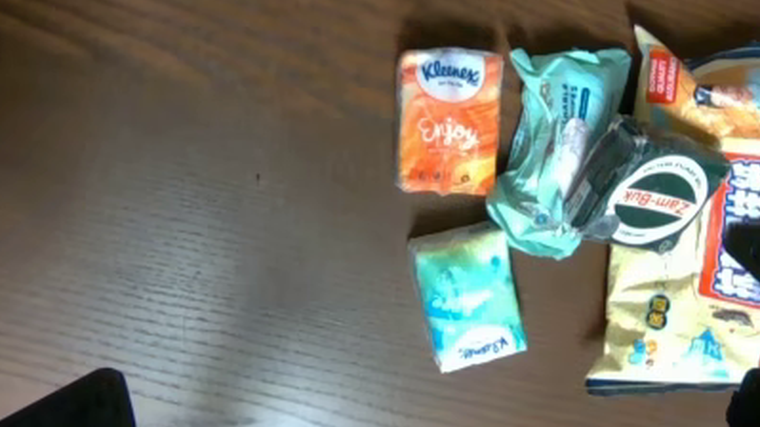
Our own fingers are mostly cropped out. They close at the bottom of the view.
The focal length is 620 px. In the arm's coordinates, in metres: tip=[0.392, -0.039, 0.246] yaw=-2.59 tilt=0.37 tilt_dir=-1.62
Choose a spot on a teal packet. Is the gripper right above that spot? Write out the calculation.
Teal packet: at (576, 81)
Spot straight below the gripper: (325, 179)
Gap right in the picture ≈ 0.129 m
Gap up in the picture ≈ 0.053 m
Picture right, in the arm's axes = (cos(yaw), sin(yaw)) = (cos(-2.59), sin(-2.59)) = (-0.852, -0.524)
Picture up, in the arm's axes = (-sin(yaw), cos(yaw)) = (0.524, -0.852)
Move = gap right × picture right + gap up × picture up = 0.129 × (-0.852, -0.524) + 0.053 × (0.524, -0.852) = (-0.082, -0.113) m
New position = tip + move = (0.392, -0.039) + (-0.082, -0.113) = (0.310, -0.152) m
Distance to move = √((-0.082)² + (-0.113)²) = 0.140 m
Lined up (within 0.02 m)? 0.140 ≥ 0.02, so no
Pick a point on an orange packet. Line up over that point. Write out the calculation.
Orange packet: at (448, 75)
Spot straight below the gripper: (325, 179)
Gap right in the picture ≈ 0.060 m
Gap up in the picture ≈ 0.056 m
Picture right, in the arm's axes = (cos(yaw), sin(yaw)) = (cos(-2.59), sin(-2.59)) = (-0.852, -0.524)
Picture up, in the arm's axes = (-sin(yaw), cos(yaw)) = (0.524, -0.852)
Move = gap right × picture right + gap up × picture up = 0.060 × (-0.852, -0.524) + 0.056 × (0.524, -0.852) = (-0.022, -0.079) m
New position = tip + move = (0.392, -0.039) + (-0.022, -0.079) = (0.370, -0.118) m
Distance to move = √((-0.022)² + (-0.079)²) = 0.082 m
Lined up before moving (within 0.02 m)? 0.082 ≥ 0.02, so no
